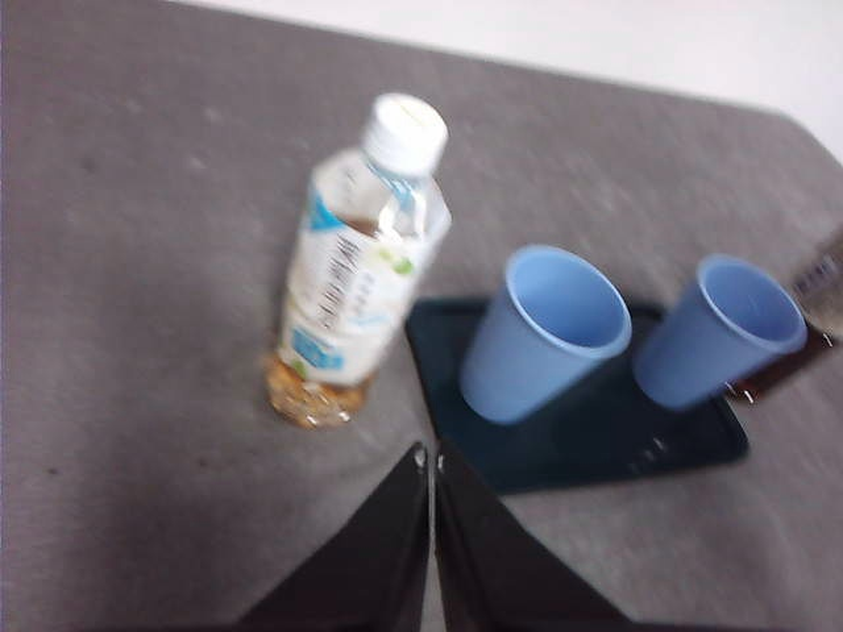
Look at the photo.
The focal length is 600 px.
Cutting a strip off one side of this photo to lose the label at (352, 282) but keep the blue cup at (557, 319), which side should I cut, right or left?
left
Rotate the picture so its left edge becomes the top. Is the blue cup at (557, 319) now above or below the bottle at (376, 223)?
below
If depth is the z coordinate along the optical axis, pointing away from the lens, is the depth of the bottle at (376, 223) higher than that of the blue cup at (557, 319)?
no
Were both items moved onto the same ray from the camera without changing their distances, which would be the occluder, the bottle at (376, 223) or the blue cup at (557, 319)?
the bottle
